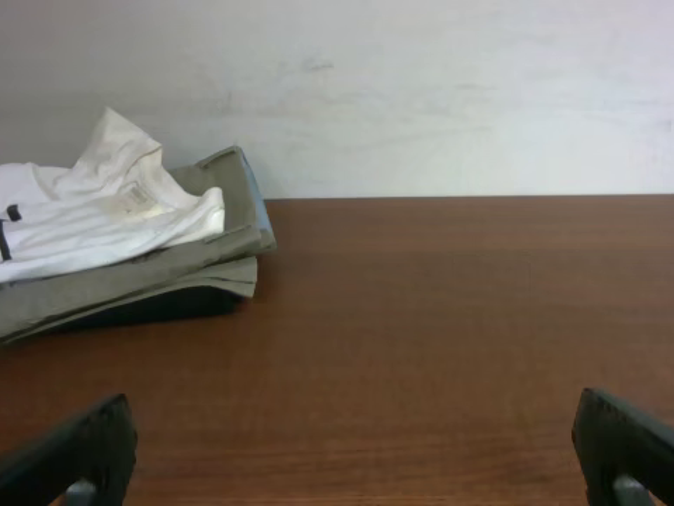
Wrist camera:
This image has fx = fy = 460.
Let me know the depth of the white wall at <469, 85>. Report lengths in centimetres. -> The camera is 55.3 cm from the white wall at <469, 85>.
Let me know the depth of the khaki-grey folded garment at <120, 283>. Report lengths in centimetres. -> The camera is 38.6 cm from the khaki-grey folded garment at <120, 283>.
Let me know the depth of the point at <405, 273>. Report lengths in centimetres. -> The camera is 46.2 cm from the point at <405, 273>.
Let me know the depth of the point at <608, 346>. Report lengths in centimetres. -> The camera is 35.7 cm from the point at <608, 346>.
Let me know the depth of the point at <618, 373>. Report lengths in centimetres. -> The camera is 33.1 cm from the point at <618, 373>.
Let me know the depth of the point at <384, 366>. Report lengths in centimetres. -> The camera is 34.8 cm from the point at <384, 366>.
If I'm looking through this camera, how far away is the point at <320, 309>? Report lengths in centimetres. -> 41.4 cm or so.
